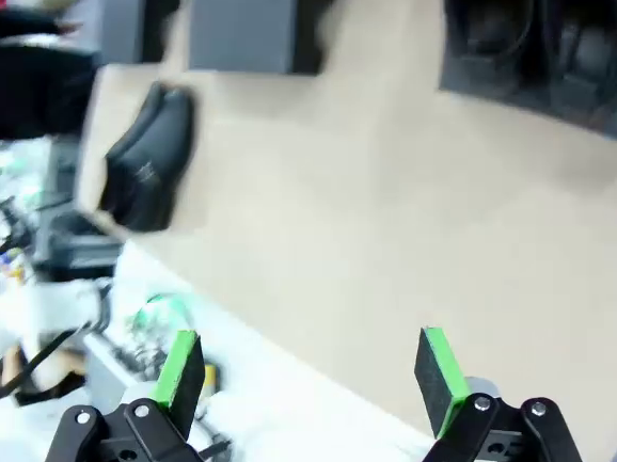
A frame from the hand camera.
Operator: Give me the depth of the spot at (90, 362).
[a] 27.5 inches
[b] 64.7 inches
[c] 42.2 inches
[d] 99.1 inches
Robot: [c] 42.2 inches
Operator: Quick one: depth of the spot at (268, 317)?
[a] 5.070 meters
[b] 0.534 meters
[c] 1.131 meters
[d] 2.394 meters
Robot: [b] 0.534 meters
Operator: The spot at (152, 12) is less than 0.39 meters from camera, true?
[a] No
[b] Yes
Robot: [a] No
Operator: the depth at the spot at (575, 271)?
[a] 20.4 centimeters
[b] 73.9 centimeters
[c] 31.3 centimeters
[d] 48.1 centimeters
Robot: [c] 31.3 centimeters
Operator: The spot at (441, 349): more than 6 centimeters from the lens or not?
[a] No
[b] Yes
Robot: [b] Yes
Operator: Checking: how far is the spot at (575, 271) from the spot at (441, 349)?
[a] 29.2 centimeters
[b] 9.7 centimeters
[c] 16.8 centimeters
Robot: [a] 29.2 centimeters
